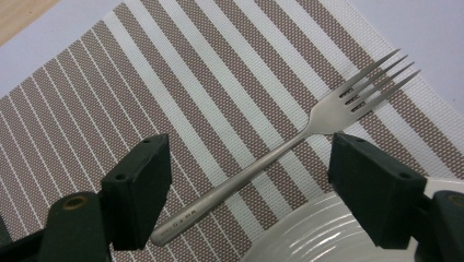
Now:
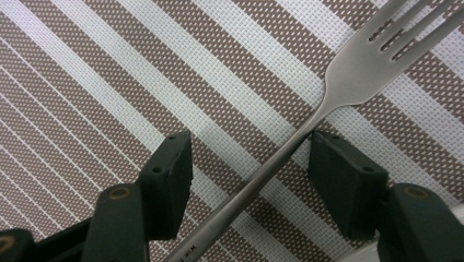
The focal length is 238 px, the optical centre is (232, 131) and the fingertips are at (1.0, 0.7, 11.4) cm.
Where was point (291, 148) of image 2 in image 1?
[279, 154]
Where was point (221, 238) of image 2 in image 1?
[213, 213]
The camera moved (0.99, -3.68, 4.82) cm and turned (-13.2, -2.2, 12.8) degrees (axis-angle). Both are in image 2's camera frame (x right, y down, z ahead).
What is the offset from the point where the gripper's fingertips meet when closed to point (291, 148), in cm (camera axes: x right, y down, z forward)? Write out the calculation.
Same point in image 1: (279, 154)
Lens distortion: small
Corrected for the turn = (279, 154) rotated by (13.2, 2.2, -12.8) degrees = (287, 87)
Disparity in y = 87 − 148 = -61 px
Pixels from centre = 87 − 131 = -44 px
Depth = (focal length × move down − pixels from centre × move ahead) ÷ disparity = (238 × (-3.68) − (-44) × 4.82) ÷ (-61) = (-875.84 − (-212.08)) ÷ (-61) = -663.76 ÷ (-61) = 10.9 cm
Right of the camera = (x − centre x) × depth ÷ focal length = (291 − 232) × 10.9 ÷ 238 = 2.7 cm
Down from the camera = (y − centre y) × depth ÷ focal length = (148 − 131) × 10.9 ÷ 238 = 0.8 cm
Offset = (right, down, depth) − fingertips = (2.7, 0.8, 10.9) − (1.0, 0.7, 11.4) = (1.7, 0.1, -0.5) cm
Is that point where the fingertips would close? yes
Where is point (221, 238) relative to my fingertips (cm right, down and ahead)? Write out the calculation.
Same point in image 1: (213, 213)
Lens distortion: small
Corrected for the turn = (213, 213) rotated by (13.2, 2.2, -12.8) degrees = (235, 157)
Disparity in y = 157 − 238 = -81 px
Pixels from centre = 157 − 131 = 26 px
Depth = (focal length × move down − pixels from centre × move ahead) ÷ disparity = (238 × (-3.68) − 26 × 4.82) ÷ (-81) = (-875.84 − 125.32) ÷ (-81) = -1001.16 ÷ (-81) = 12.4 cm
Right of the camera = (x − centre x) × depth ÷ focal length = (221 − 232) × 12.4 ÷ 238 = -0.6 cm
Down from the camera = (y − centre y) × depth ÷ focal length = (238 − 131) × 12.4 ÷ 238 = 5.6 cm
Offset = (right, down, depth) − fingertips = (-0.6, 5.6, 12.4) − (1.0, 0.7, 11.4) = (-1.6, 4.9, 1.0) cm
Is that point where the fingertips would close? no
